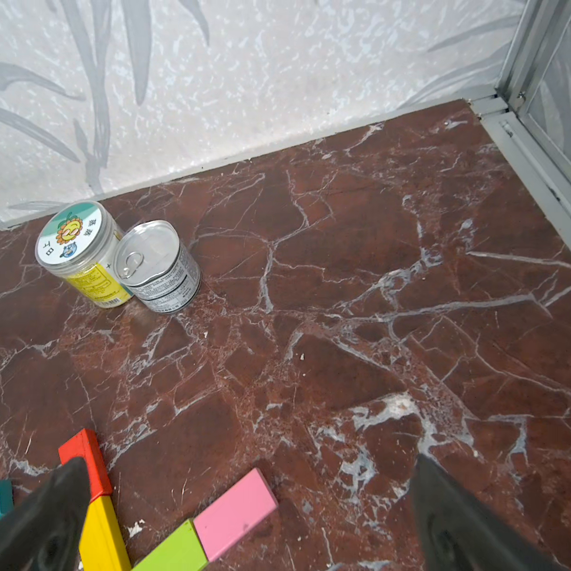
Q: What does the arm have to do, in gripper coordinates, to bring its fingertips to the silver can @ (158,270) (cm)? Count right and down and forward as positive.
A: (-9.0, 3.8, 22.3)
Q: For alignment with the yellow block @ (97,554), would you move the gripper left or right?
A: left
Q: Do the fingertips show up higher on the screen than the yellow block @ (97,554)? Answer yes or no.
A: Yes
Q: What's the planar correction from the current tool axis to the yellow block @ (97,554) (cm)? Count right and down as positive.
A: (-12.0, 20.2)
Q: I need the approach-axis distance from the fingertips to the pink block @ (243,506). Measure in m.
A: 0.087
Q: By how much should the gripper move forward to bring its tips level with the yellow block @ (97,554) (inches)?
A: 3.0
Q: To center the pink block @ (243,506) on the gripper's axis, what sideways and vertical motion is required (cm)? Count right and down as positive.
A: (-0.4, 16.1)
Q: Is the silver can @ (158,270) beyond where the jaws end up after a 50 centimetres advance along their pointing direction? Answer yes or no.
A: No
